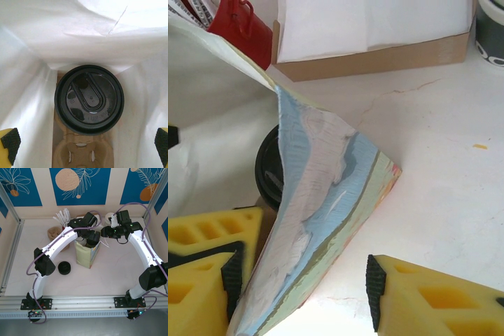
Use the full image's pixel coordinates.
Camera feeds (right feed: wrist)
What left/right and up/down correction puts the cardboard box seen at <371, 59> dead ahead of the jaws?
Right 7.4 cm, up 4.3 cm.
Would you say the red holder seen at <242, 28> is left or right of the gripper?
Left.
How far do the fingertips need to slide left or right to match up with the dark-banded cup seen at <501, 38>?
Right 15.7 cm.
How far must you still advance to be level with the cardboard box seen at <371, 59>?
25.3 cm.
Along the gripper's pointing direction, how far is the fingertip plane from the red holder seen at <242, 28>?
29.8 cm.
